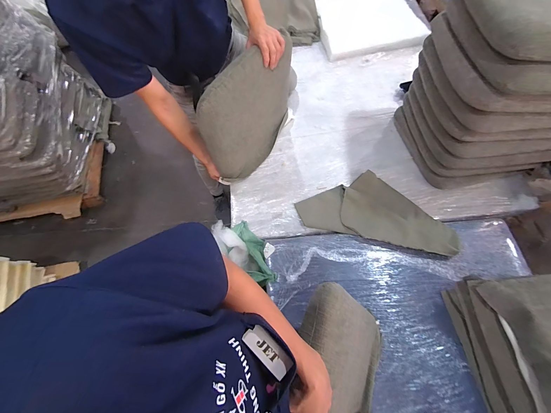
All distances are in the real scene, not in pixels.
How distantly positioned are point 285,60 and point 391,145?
56.7 centimetres

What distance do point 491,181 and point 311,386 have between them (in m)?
1.059

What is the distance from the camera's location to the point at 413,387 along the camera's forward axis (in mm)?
732

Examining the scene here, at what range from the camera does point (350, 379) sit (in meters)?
0.598

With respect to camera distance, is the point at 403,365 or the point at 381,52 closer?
the point at 403,365

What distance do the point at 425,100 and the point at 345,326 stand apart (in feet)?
2.815

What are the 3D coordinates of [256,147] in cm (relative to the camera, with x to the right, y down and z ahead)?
(-7.8, -24.2, 101.2)

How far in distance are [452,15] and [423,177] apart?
0.519 meters

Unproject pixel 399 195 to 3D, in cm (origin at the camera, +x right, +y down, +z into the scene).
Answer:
(47.3, -4.4, 94.7)

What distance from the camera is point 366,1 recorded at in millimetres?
1458

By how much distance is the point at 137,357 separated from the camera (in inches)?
5.30

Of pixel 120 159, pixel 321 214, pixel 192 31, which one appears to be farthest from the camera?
pixel 120 159

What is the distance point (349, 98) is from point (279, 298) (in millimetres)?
979

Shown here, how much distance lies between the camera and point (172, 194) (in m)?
1.642

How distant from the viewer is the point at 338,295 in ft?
1.729

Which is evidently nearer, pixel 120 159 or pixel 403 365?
pixel 403 365

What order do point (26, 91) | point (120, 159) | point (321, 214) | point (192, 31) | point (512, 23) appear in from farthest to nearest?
point (120, 159) → point (26, 91) → point (321, 214) → point (192, 31) → point (512, 23)

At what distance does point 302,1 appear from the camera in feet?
4.516

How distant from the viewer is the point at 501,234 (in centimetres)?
88.3

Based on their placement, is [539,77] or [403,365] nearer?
[539,77]

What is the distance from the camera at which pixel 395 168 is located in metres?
1.029

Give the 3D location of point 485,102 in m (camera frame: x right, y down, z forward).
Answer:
(0.542, -0.267, 0.639)

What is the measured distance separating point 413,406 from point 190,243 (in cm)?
85.4
